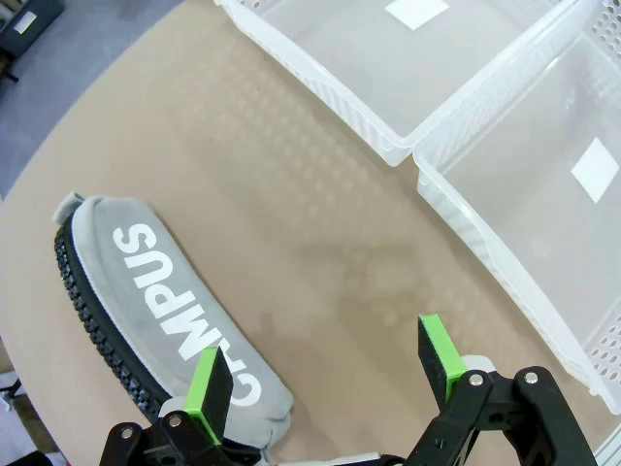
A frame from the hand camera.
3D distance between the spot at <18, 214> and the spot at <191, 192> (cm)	24
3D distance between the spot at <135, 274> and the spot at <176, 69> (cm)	19
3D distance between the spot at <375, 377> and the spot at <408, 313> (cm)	5
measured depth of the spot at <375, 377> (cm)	23
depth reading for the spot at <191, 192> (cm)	27
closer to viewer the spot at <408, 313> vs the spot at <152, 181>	spot at <408, 313>
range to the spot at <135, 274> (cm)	21
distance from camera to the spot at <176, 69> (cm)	29
